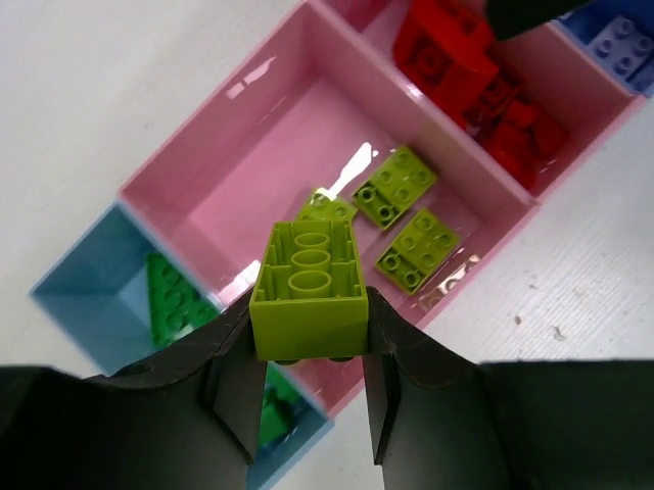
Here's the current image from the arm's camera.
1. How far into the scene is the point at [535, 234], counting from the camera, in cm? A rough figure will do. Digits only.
27
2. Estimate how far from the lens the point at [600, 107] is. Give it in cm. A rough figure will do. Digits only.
22
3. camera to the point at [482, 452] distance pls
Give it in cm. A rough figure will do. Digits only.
4
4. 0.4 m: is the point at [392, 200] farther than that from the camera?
No.
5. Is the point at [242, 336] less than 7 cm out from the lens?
No.
